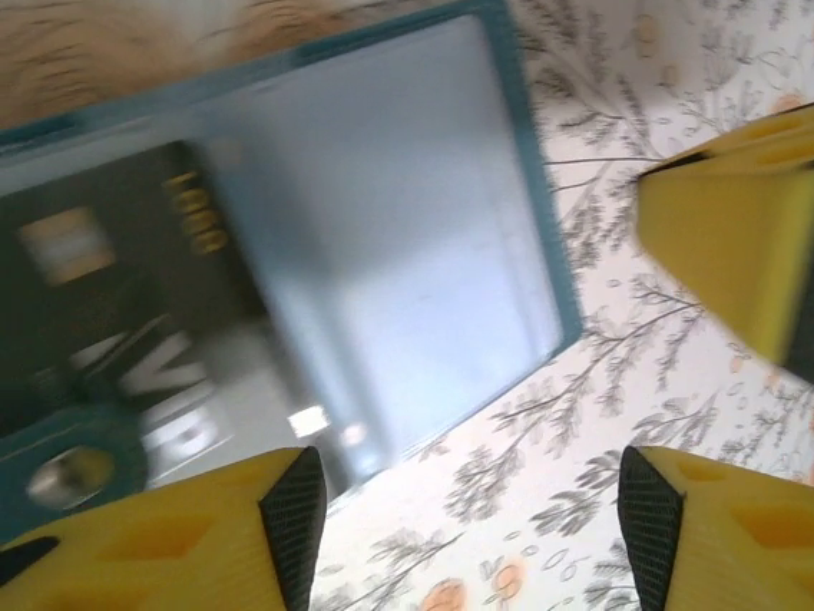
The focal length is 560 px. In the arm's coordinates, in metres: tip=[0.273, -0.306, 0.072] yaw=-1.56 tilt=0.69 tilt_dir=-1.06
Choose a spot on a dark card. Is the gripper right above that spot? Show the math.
Dark card: at (131, 296)
Spot straight below the gripper: (353, 390)
Gap right in the picture ≈ -0.045 m
Gap up in the picture ≈ 0.028 m
Picture right, in the arm's axes = (cos(yaw), sin(yaw)) = (cos(-1.56), sin(-1.56)) = (0.011, -1.000)
Picture up, in the arm's axes = (-sin(yaw), cos(yaw)) = (1.000, 0.011)
Move = gap right · picture right + gap up · picture up = -0.045 · (0.011, -1.000) + 0.028 · (1.000, 0.011) = (0.028, 0.045) m
New position = tip + move = (0.273, -0.306) + (0.028, 0.045) = (0.301, -0.261) m
Distance to move = √(0.028² + 0.045²) = 0.053 m
Lined up (within 0.02 m)? 0.053 ≥ 0.02, so no
